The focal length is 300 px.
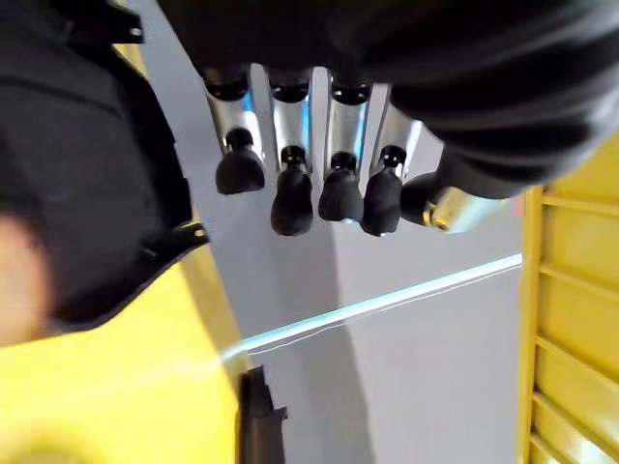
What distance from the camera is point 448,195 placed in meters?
0.085

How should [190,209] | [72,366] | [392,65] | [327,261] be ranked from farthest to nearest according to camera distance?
1. [327,261]
2. [190,209]
3. [72,366]
4. [392,65]

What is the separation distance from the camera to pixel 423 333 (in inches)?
36.92

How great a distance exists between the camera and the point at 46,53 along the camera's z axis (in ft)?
0.498

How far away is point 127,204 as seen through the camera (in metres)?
0.206

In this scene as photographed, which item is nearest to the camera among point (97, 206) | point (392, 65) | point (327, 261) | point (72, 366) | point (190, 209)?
point (392, 65)

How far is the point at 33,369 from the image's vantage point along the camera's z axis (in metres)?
0.110

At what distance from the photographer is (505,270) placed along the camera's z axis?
0.927 metres

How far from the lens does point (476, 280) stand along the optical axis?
920 mm

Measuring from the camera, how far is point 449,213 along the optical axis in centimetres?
9.1

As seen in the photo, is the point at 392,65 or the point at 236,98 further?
the point at 236,98

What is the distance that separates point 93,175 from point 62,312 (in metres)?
0.088

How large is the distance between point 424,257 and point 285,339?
1.523 ft

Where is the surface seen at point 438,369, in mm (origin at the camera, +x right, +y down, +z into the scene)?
(398, 391, 986)

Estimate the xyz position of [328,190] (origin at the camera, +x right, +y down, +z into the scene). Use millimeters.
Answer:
(5, -24, 124)

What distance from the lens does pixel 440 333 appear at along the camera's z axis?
0.949m

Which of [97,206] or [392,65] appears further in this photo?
[97,206]

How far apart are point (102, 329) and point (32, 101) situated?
0.112 meters

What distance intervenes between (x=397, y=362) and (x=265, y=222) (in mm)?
598

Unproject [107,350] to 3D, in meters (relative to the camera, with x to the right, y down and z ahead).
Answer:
(-0.106, 0.052, 0.155)

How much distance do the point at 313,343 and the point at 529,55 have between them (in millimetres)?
891

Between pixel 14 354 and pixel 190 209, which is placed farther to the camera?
pixel 190 209

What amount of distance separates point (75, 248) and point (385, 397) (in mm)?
1013
